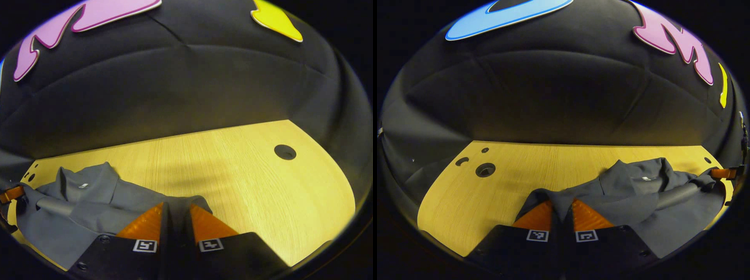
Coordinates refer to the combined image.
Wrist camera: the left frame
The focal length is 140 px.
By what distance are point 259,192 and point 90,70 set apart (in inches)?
13.78

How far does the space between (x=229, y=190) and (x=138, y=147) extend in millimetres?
225

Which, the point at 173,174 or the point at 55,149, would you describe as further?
the point at 55,149

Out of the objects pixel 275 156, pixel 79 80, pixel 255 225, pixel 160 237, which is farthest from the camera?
pixel 275 156

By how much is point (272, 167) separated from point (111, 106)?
1.062 ft

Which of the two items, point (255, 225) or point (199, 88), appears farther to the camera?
point (199, 88)

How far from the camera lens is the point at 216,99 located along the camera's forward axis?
0.258 meters

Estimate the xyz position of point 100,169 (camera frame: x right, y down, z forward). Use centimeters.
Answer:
(-17.9, 6.9, 23.8)

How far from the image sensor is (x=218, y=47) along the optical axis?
0.174 meters

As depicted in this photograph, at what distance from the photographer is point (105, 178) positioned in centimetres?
21.8

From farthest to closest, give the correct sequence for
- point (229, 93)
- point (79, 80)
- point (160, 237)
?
point (229, 93), point (79, 80), point (160, 237)

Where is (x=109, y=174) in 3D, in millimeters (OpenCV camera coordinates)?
(-151, 77, 231)

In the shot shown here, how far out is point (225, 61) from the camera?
0.196m

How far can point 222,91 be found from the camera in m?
0.246

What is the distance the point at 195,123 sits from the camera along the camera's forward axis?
1.001 feet

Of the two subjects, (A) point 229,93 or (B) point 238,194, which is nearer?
(B) point 238,194

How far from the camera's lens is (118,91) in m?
0.209

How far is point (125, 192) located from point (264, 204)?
219mm

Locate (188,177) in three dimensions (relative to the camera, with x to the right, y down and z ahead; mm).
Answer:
(4, 69, 215)

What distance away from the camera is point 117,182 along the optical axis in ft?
0.717

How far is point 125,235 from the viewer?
0.216 ft

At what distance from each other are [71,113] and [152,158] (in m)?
0.219

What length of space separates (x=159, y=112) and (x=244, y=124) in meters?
0.217
